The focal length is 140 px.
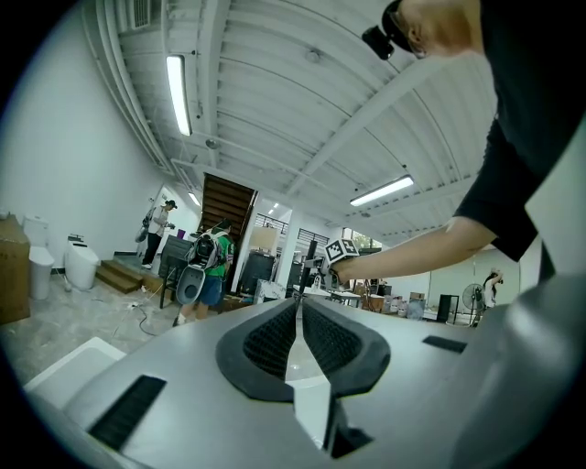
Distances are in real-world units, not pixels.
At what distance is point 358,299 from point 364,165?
309.9 centimetres

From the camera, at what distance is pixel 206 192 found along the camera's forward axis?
10.574 feet

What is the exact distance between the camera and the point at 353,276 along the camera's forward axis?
0.382 meters

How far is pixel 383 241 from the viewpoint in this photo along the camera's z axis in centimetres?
450.0

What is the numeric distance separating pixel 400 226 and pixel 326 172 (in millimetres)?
3015

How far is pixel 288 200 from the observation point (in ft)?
10.465

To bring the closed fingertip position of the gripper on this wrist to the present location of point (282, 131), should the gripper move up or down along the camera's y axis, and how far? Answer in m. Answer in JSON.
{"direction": "up", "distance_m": 1.481}

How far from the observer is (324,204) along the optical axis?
3.563 meters

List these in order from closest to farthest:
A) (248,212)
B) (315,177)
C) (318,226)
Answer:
(315,177) < (248,212) < (318,226)

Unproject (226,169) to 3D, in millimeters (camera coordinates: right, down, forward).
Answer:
(-1564, -1428, 2806)

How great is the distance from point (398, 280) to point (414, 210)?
388.3cm

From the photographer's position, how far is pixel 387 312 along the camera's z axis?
402.2 centimetres

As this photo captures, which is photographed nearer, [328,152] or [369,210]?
[328,152]

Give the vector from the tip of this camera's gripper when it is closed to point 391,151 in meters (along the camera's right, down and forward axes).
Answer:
(1.313, -1.155, 1.408)

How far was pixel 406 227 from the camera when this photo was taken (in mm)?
3532

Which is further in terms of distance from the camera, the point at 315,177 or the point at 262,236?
the point at 262,236

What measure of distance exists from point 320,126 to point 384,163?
3.595 ft

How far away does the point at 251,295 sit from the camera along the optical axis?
2663mm

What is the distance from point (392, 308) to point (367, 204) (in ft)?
13.809

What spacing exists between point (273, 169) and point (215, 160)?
1.171 metres

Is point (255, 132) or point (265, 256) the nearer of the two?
point (255, 132)

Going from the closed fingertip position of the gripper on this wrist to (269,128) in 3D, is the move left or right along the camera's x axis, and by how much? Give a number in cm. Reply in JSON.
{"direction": "left", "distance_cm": 37.4}

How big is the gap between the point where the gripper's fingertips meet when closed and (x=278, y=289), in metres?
2.410

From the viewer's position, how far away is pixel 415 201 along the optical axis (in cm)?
210.3

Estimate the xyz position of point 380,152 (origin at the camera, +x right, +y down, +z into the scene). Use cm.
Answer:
(119.5, -111.2, 160.6)

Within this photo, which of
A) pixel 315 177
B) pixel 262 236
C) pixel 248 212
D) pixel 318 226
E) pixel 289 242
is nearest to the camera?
pixel 315 177

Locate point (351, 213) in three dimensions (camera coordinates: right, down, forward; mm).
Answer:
(1568, -497, 3709)
